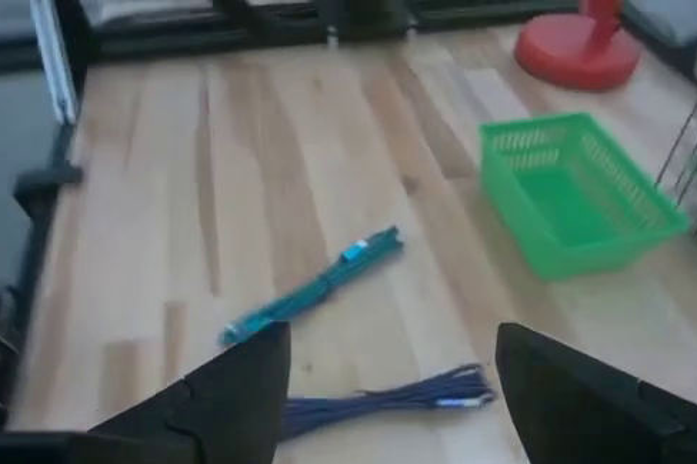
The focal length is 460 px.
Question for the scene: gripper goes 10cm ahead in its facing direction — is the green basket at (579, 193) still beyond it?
yes
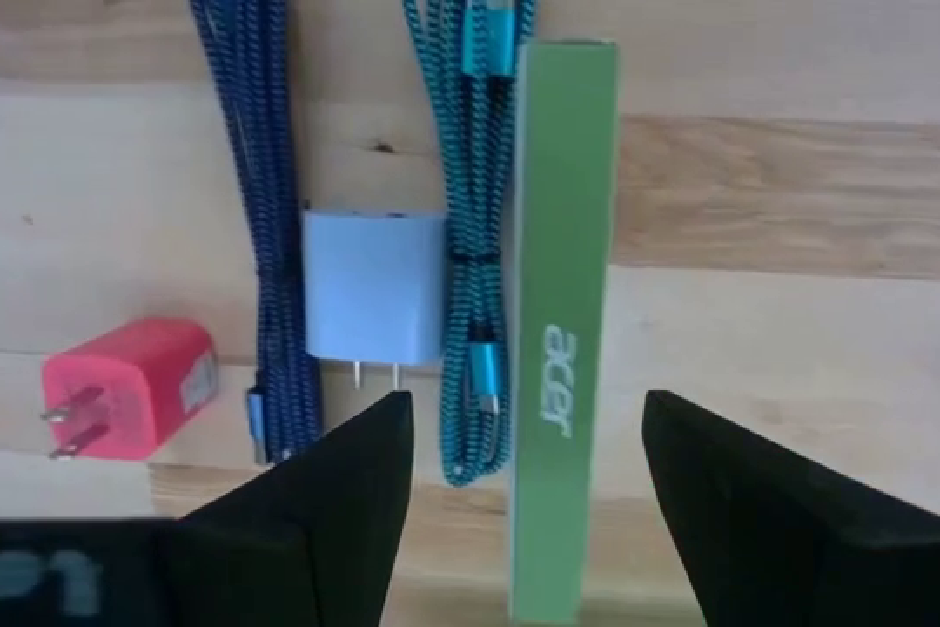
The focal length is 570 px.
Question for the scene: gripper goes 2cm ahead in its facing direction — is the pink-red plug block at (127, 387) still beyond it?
yes
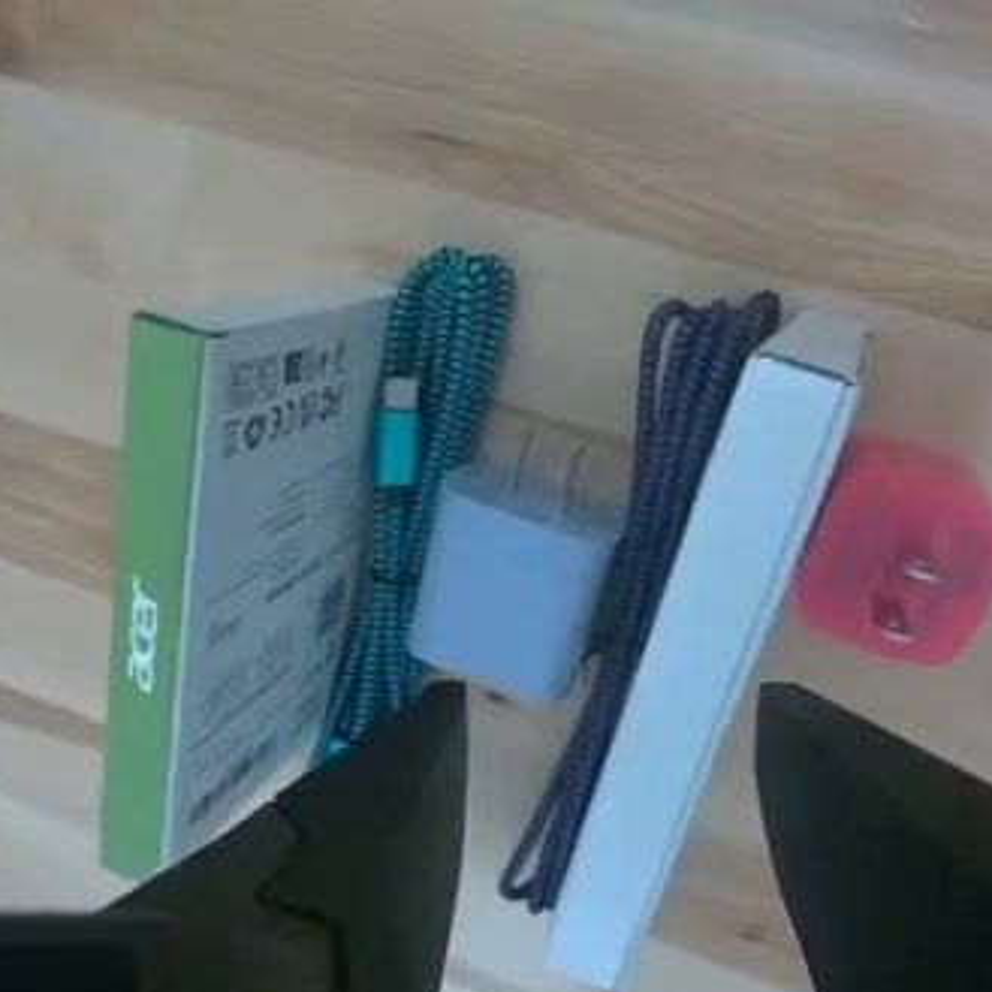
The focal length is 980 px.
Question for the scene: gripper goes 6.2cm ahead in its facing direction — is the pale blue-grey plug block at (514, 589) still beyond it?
yes
